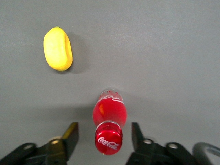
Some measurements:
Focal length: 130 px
Jaw opening for the lemon at (x=57, y=48)?
Answer:
The true width of the lemon at (x=57, y=48) is 5.0cm.
Work out which of the coke bottle at (x=109, y=126) and the lemon at (x=57, y=48) is closer to the camera.
Answer:
Weighing the coke bottle at (x=109, y=126) against the lemon at (x=57, y=48) for camera distance, the nearer is the coke bottle.
How long is the lemon at (x=57, y=48) physically?
Answer:
The overall length of the lemon at (x=57, y=48) works out to 8.1cm.
How much is the distance from the lemon at (x=57, y=48) to the coke bottle at (x=109, y=126)?
Answer:
Between the lemon at (x=57, y=48) and the coke bottle at (x=109, y=126), the distance is 18.7cm.
